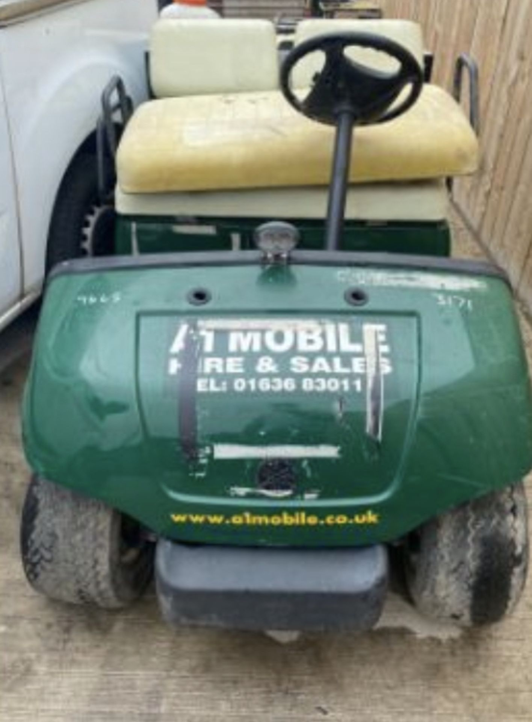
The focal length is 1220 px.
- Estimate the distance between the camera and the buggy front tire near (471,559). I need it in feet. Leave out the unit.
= 9.1
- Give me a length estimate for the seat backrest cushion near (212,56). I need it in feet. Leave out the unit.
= 1.3
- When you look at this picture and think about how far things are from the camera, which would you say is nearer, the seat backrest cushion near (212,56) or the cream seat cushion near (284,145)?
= cream seat cushion
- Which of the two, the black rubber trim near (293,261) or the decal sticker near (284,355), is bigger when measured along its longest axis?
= black rubber trim
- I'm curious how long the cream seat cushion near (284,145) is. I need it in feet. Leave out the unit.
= 3.0
